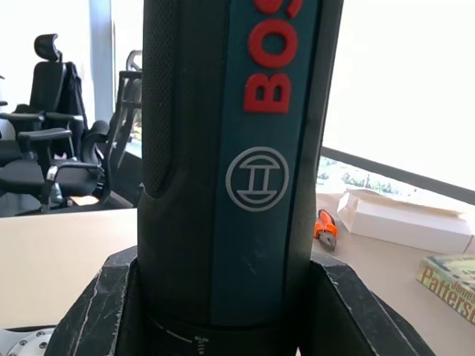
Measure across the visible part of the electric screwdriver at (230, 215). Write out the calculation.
Physical span ≈ 3.5 cm
Edges: (138, 213), (314, 218)
Span in the image = √((314 − 138)² + (218 − 213)²) = 176 px
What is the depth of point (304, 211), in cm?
6.9
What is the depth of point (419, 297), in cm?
45.2
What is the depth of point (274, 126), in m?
0.062
